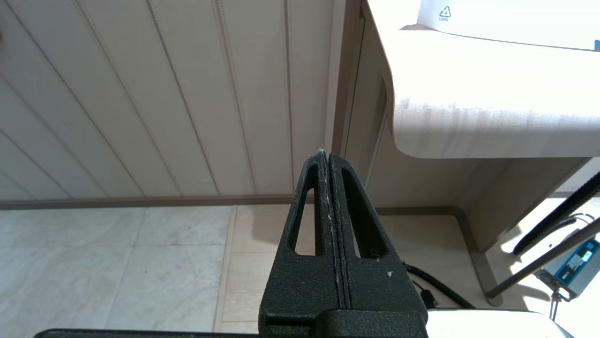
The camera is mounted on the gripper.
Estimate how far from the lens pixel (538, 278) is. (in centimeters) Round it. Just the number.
93
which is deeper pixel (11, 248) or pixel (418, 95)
pixel (11, 248)
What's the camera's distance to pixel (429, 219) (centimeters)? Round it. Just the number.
110
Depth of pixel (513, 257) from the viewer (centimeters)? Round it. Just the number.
100
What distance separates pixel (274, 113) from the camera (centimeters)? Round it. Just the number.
79
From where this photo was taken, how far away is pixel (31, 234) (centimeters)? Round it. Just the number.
108
